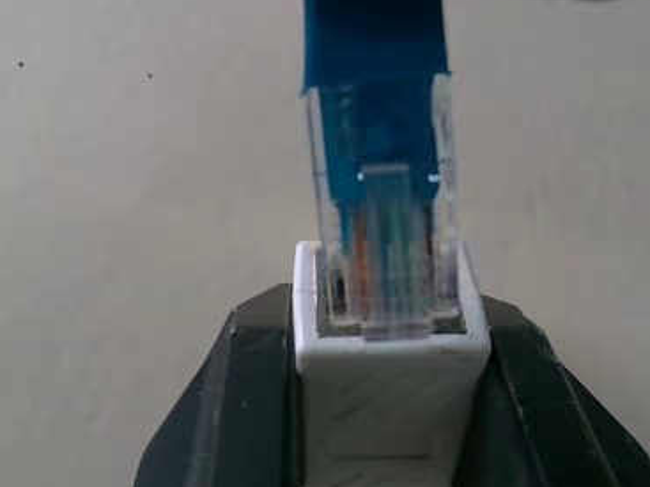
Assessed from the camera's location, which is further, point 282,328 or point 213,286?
point 213,286

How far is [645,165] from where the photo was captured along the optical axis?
0.128m

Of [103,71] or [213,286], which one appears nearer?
[213,286]

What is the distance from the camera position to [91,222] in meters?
0.120

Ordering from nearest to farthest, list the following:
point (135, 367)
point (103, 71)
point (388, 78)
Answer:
point (388, 78), point (135, 367), point (103, 71)

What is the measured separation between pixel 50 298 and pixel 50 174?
0.026m

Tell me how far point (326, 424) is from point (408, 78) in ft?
0.122

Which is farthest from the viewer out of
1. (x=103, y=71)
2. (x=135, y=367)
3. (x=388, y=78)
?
(x=103, y=71)

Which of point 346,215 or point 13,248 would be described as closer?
point 346,215

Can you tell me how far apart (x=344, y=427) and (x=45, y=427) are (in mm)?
51

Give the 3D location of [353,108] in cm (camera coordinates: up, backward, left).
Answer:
(1.3, -6.6, -0.3)

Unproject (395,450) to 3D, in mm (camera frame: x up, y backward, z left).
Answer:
(-24, -79, -8)

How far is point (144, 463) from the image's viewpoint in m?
0.064

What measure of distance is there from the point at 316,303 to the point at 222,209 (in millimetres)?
50

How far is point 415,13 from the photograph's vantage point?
0.216 feet

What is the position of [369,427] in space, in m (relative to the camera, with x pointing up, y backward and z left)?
(-0.020, -0.076, -0.005)

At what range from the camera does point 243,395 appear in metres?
0.066

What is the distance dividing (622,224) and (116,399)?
3.49 inches

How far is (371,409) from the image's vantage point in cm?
7.4

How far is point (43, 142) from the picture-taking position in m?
0.130

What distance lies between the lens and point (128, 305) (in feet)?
0.366

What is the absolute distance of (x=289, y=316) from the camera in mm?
79

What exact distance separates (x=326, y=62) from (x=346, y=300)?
23 millimetres
